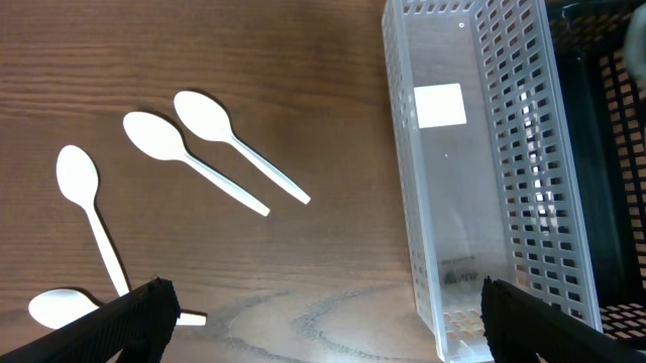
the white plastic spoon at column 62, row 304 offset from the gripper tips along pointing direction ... 6 in
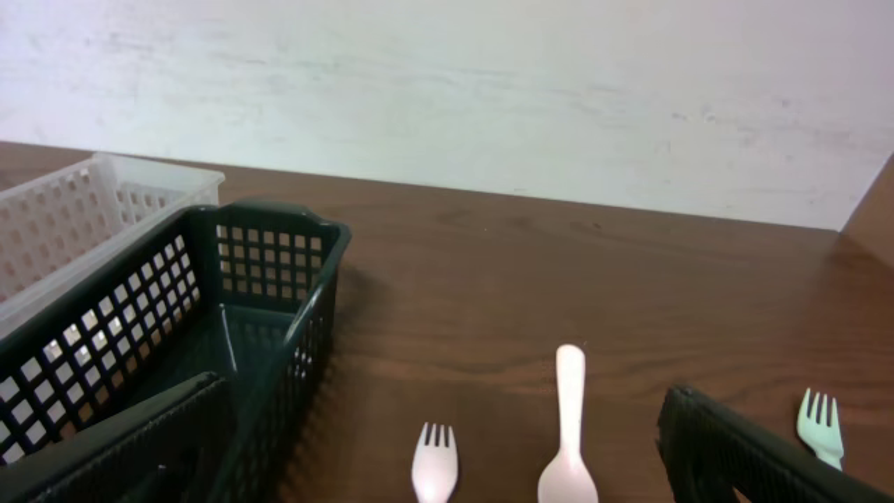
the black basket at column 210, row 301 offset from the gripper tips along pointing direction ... 9 in
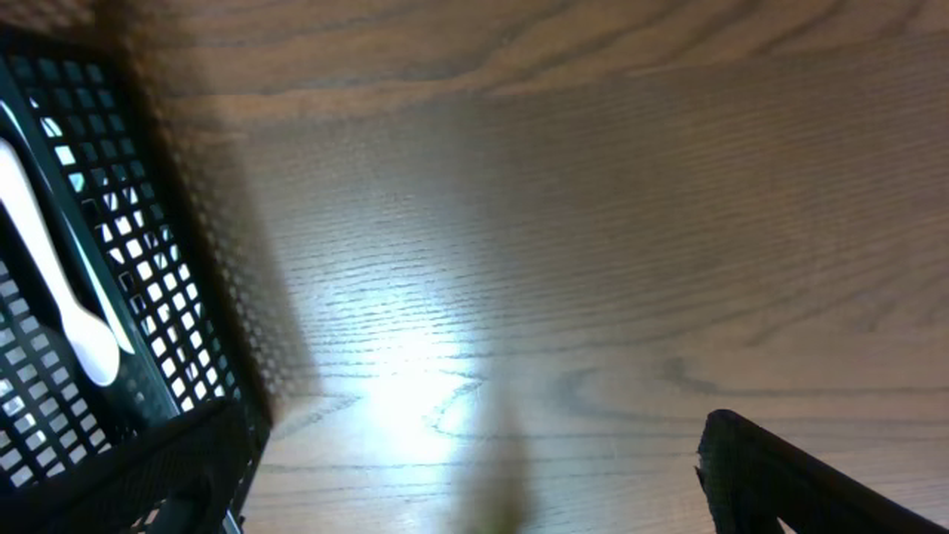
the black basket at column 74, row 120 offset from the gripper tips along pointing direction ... 6 in
